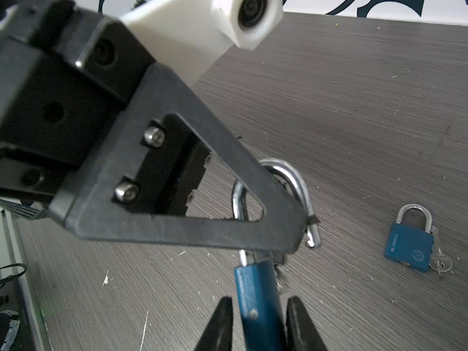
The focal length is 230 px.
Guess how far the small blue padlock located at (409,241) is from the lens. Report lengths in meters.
The depth of the small blue padlock located at (409,241) is 0.231 m.
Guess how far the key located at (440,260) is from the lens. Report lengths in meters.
The depth of the key located at (440,260) is 0.225 m.
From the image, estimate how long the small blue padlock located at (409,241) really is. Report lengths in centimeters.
The span of the small blue padlock located at (409,241) along its longest direction is 6.3 cm.
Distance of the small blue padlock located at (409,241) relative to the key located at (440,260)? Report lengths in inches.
In the real scene, the key located at (440,260) and the small blue padlock located at (409,241) are separated by 1.2 in, point to point.
